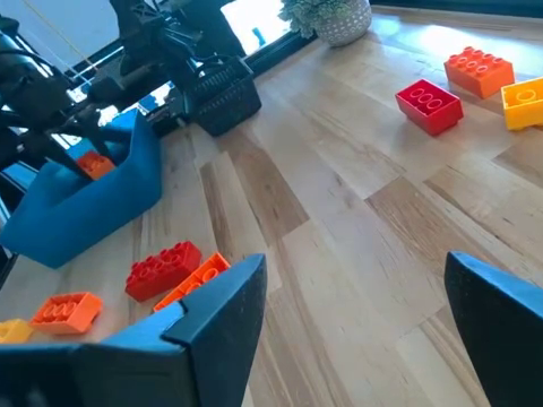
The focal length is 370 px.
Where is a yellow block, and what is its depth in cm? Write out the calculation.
Position in the image: (527, 96)
Edges: (524, 81), (532, 125)
Span in pixels = sqrt((532 - 524)**2 + (125 - 81)**2) = 45 px
True span ~ 3.5 cm
Distance from the camera = focal length * true span / span in pixels = 370 * 3.5 / 45 = 28.8 cm
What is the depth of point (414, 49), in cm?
46.3
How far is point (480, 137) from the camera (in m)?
0.296
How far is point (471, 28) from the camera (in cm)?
43.9
